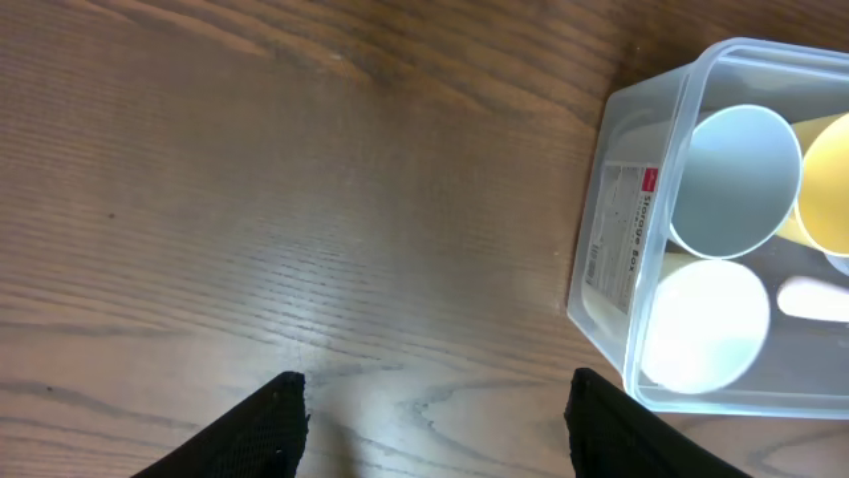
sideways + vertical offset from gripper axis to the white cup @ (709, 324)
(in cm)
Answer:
15.0 cm to the right / 6.8 cm down
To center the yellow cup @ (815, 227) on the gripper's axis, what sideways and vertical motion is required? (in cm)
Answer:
20.8 cm to the right / 2.3 cm down
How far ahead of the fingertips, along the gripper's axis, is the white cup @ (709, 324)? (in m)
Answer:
about 0.114 m
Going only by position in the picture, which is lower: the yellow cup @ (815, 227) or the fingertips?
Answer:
the fingertips
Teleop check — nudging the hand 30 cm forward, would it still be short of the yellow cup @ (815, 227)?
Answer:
nope
